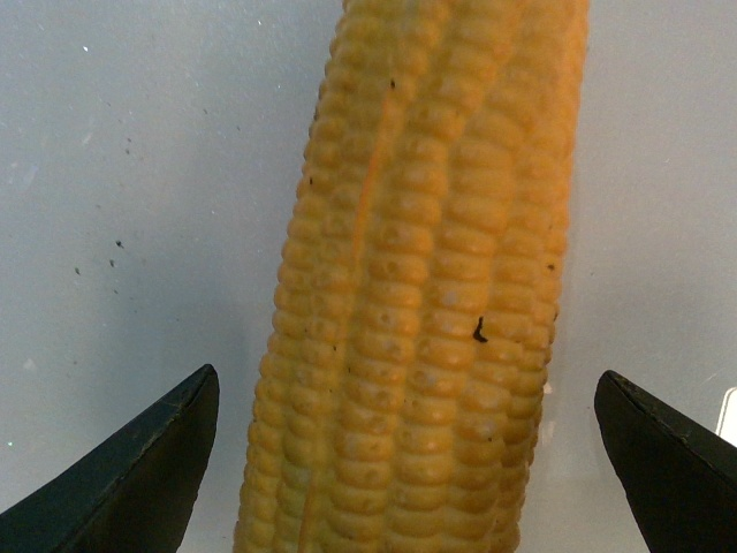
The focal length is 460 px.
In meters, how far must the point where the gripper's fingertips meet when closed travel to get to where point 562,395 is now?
0.041

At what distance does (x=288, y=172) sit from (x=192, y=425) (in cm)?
6.1

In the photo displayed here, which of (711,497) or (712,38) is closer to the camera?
(711,497)

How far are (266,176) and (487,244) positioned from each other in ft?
0.212

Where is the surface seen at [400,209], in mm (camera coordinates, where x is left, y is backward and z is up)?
(-5, -68, 11)

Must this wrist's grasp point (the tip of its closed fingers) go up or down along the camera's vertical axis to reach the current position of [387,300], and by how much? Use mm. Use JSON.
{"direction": "up", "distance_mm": 20}

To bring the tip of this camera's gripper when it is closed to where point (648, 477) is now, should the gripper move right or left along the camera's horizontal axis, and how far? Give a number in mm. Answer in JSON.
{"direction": "right", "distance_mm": 44}

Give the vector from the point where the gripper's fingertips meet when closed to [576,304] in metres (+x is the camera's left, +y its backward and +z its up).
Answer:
(-0.042, -0.010, 0.017)

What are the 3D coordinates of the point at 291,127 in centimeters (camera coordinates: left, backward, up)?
(1.9, -11.1, 3.8)

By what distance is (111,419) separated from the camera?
0.118 meters

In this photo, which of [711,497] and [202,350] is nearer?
[711,497]

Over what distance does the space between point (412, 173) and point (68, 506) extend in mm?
66

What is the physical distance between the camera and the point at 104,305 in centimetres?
11.7

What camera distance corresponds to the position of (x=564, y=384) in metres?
0.112

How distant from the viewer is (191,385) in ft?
0.295

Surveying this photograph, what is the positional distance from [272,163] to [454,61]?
5.8 centimetres

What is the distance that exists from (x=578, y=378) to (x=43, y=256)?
13.8cm

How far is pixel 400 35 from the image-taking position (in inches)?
2.69

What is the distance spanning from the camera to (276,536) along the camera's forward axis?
7.5 cm

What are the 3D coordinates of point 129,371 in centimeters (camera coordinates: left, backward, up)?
(6.2, -11.7, -2.3)

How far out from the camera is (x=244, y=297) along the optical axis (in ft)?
0.378

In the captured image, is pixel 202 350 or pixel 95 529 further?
pixel 202 350

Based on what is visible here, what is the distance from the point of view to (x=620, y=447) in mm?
92

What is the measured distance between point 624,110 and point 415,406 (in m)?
0.088

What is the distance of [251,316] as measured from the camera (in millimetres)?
115
